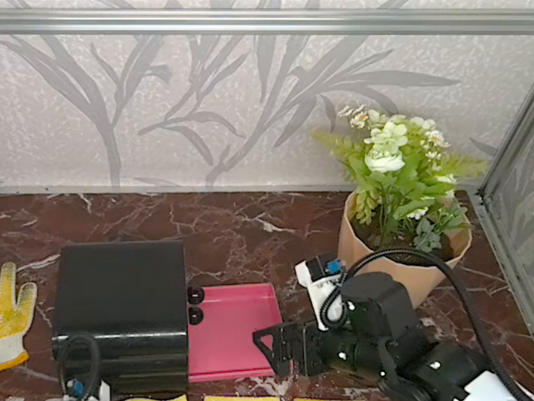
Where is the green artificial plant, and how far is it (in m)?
(392, 164), 0.852 m
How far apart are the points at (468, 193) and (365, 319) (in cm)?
76.6
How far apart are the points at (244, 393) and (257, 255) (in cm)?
28.9
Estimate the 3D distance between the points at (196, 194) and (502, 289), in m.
0.616
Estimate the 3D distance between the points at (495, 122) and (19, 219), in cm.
97.2
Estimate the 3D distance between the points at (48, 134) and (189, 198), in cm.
31.5
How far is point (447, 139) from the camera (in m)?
1.183
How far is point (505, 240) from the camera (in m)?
1.210
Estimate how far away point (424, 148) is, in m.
0.870
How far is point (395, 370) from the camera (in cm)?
61.2
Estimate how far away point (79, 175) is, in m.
1.250
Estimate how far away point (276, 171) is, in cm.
124.7
